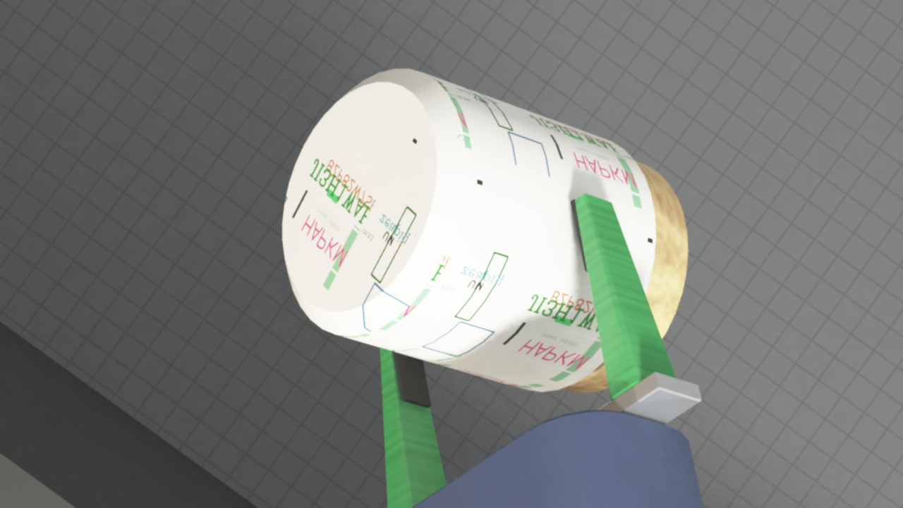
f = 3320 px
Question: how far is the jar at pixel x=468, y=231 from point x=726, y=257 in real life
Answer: approx. 0.99m

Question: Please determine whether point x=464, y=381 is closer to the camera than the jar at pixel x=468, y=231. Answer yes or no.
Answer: no

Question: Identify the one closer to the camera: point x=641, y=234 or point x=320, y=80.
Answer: point x=641, y=234

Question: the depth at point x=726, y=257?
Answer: approx. 1.96m

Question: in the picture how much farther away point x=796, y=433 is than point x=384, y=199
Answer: approx. 0.95m

